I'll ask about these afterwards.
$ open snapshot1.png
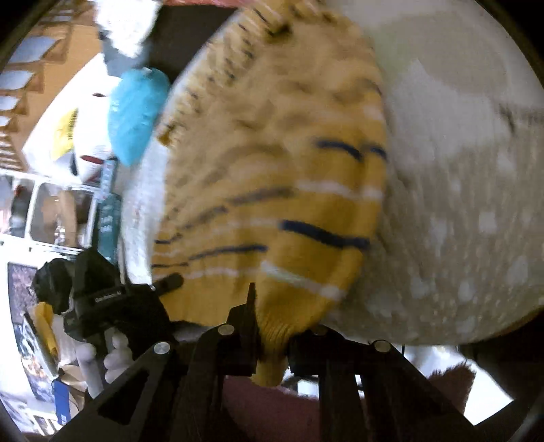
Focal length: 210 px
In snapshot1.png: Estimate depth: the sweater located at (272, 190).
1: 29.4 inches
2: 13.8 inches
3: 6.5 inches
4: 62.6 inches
3
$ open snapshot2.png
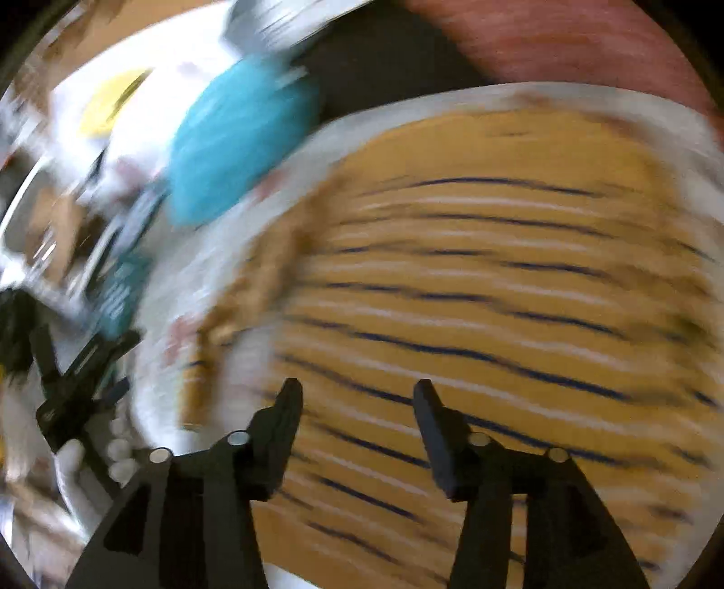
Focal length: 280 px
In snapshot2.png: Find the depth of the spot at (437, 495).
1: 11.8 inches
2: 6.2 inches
2
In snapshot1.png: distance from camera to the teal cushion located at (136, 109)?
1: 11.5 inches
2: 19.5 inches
2
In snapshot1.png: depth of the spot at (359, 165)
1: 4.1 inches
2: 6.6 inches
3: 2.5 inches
1
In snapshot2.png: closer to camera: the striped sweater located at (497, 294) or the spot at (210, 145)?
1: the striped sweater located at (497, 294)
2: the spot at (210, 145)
1
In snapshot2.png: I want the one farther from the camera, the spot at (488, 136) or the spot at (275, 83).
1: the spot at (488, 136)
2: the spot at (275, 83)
2
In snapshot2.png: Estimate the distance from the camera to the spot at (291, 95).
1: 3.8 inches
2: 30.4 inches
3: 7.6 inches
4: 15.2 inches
4
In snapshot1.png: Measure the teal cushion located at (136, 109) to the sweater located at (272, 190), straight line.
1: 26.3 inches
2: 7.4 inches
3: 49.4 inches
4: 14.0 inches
1
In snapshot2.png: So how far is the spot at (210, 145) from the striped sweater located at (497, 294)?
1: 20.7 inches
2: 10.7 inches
1
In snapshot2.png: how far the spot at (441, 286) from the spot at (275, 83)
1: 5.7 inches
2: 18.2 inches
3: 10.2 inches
2
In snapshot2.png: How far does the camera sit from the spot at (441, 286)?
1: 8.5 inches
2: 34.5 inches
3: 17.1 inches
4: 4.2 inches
1
